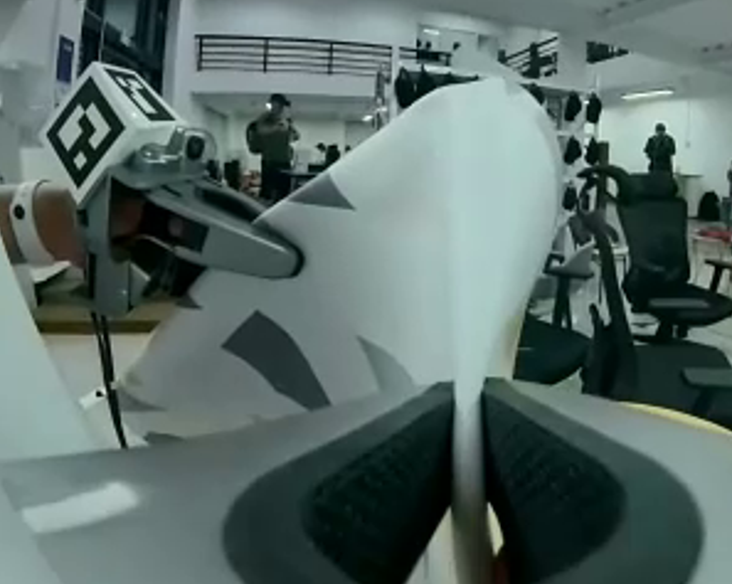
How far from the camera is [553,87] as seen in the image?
2.43 metres

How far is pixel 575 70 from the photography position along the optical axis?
2798mm

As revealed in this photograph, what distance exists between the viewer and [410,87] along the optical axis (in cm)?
223.1

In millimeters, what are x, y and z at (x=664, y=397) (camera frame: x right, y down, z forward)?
(888, 385, 944)

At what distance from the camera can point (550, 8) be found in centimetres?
254.4

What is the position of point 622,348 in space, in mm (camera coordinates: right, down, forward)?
(713, 197, 926)

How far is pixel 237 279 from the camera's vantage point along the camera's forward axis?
0.25 meters

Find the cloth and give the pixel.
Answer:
[400, 235]

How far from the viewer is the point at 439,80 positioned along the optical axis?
7.343ft

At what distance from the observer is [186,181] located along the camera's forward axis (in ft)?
0.88

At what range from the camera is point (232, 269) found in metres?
0.24

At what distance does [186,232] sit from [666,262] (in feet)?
7.87
